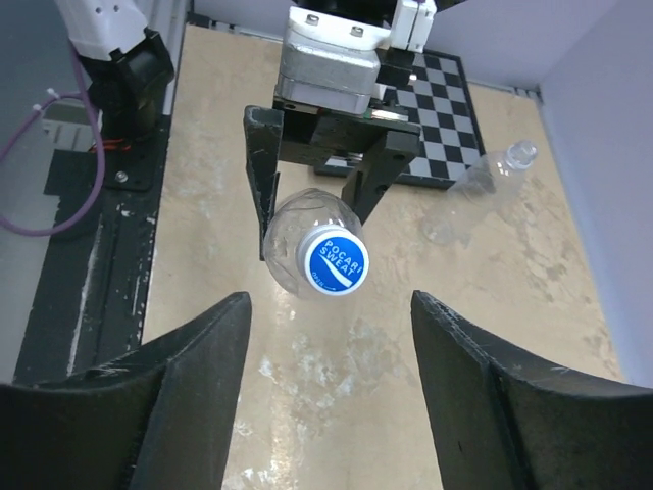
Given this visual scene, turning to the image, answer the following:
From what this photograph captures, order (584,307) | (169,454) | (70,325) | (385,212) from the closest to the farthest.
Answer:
(169,454) < (70,325) < (385,212) < (584,307)

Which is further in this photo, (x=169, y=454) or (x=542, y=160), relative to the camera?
(x=542, y=160)

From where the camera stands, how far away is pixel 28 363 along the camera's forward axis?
401mm

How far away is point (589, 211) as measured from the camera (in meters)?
0.740

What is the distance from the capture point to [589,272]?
2.276 ft

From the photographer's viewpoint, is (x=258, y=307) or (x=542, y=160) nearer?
(x=258, y=307)

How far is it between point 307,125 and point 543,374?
0.216m

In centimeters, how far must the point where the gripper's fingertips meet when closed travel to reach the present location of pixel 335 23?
11.8

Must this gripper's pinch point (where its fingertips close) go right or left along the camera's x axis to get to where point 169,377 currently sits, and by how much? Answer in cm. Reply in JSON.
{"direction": "left", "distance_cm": 2.9}

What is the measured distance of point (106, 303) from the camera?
448 mm

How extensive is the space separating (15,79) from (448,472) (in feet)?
2.201

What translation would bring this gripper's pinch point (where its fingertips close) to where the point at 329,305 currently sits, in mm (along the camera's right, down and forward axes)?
(-6, 54, 380)

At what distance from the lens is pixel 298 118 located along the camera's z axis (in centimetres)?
25.3

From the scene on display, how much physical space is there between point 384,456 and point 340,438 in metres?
0.058

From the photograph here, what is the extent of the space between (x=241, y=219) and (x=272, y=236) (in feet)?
1.082

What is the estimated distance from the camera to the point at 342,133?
244mm

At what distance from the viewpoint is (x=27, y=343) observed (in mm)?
408

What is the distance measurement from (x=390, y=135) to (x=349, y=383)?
352 millimetres

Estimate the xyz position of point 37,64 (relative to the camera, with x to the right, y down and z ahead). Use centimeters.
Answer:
(-40.1, -25.1, 53.5)

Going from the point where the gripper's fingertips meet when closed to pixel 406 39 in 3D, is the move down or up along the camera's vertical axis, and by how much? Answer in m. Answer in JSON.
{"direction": "up", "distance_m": 0.107}

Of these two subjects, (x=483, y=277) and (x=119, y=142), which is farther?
(x=483, y=277)

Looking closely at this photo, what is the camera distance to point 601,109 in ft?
2.415

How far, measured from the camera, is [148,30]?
1.385ft

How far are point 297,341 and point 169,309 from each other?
0.156 metres

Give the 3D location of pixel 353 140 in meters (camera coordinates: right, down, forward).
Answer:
(0.012, -0.069, 0.252)

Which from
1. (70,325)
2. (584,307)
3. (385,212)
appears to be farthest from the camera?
(584,307)

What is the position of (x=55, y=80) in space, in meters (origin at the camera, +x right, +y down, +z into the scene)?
(-0.376, -0.231, 0.535)
